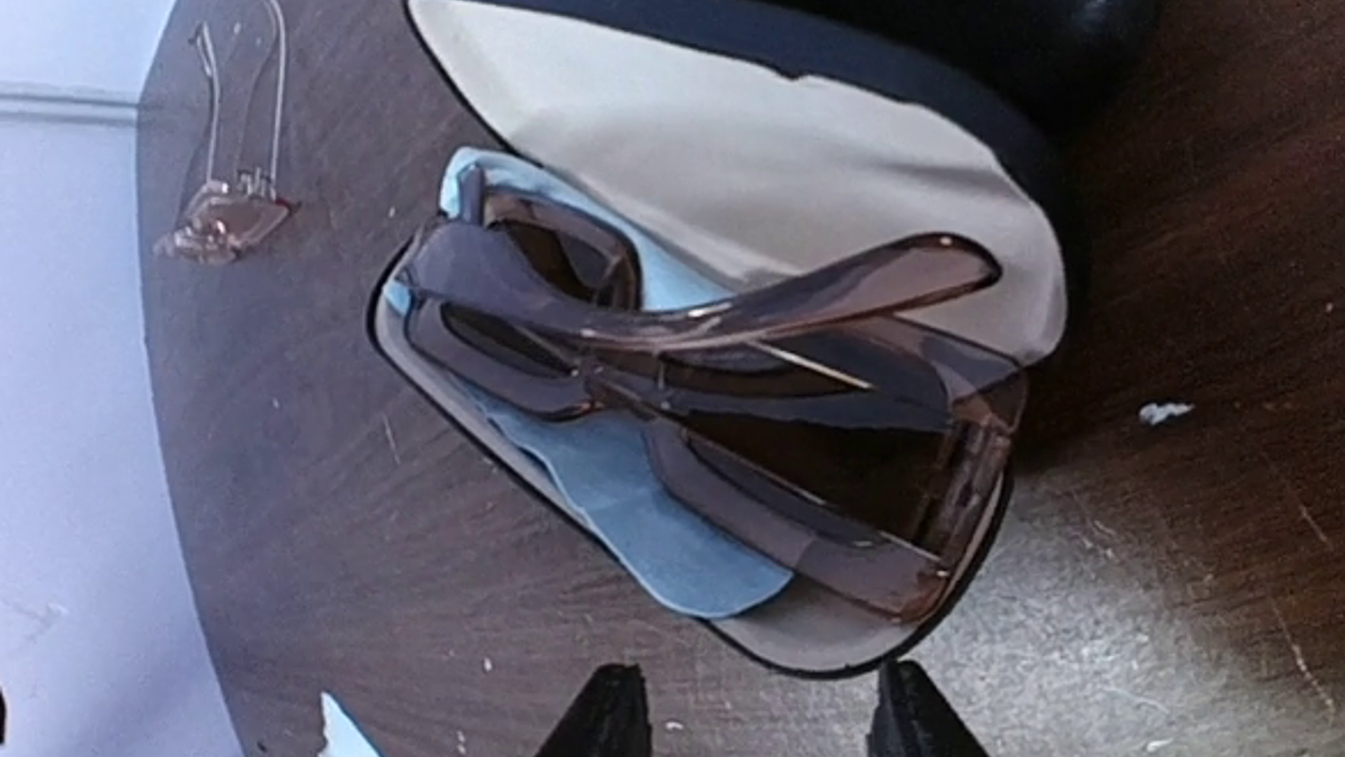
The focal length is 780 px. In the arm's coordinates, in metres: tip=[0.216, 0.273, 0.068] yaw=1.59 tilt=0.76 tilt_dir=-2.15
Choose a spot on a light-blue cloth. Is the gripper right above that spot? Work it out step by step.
Light-blue cloth: at (692, 567)
Where the gripper would land: (835, 646)
Gap right in the image ≈ -0.025 m
Gap up in the image ≈ 0.008 m
Image right, in the arm's axes = (cos(yaw), sin(yaw)) = (cos(1.59), sin(1.59)) = (-0.019, 1.000)
Image up, in the arm's axes = (-sin(yaw), cos(yaw)) = (-1.000, -0.019)
Move = gap right · image right + gap up · image up = -0.025 · (-0.019, 1.000) + 0.008 · (-1.000, -0.019) = (-0.008, -0.025) m
Goal = tip + move = (0.216, 0.273) + (-0.008, -0.025) = (0.208, 0.248) m
Distance to move = √((-0.008)² + (-0.025)²) = 0.026 m
Lined up (within 0.02 m)? 0.026 ≥ 0.02, so no
